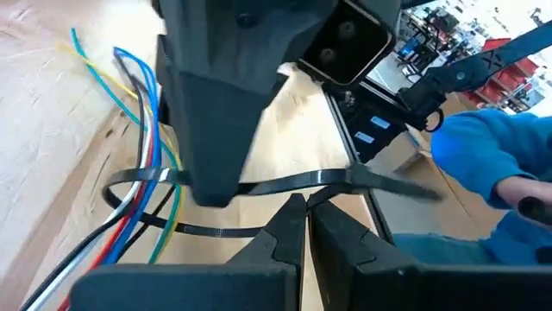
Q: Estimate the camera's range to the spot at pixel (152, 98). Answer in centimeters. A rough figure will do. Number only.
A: 21
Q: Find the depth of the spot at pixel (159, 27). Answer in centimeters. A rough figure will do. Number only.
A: 29
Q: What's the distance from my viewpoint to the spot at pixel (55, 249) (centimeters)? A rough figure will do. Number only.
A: 12
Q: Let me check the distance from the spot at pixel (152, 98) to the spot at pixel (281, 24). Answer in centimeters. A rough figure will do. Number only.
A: 14
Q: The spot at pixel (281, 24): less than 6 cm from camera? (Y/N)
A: N
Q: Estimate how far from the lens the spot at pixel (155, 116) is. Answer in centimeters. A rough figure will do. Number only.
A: 20
